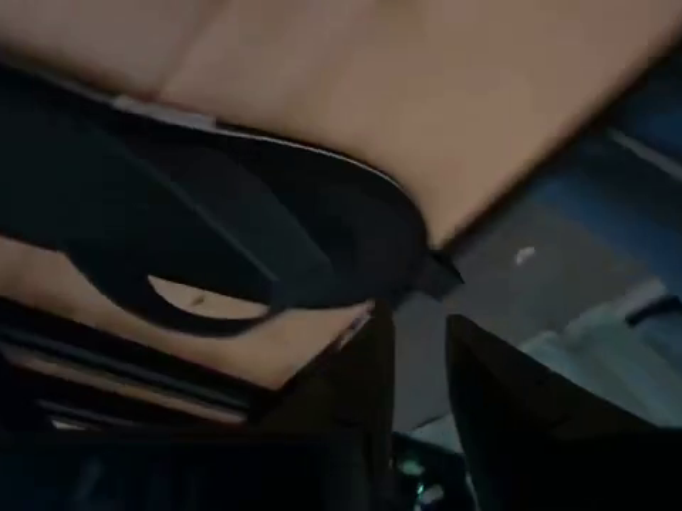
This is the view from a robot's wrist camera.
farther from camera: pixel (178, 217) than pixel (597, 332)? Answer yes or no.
no
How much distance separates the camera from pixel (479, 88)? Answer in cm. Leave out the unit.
26.7
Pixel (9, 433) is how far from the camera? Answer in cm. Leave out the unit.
24.9
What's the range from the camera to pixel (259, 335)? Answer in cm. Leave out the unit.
35.5
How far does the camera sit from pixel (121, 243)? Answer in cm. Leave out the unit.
25.4
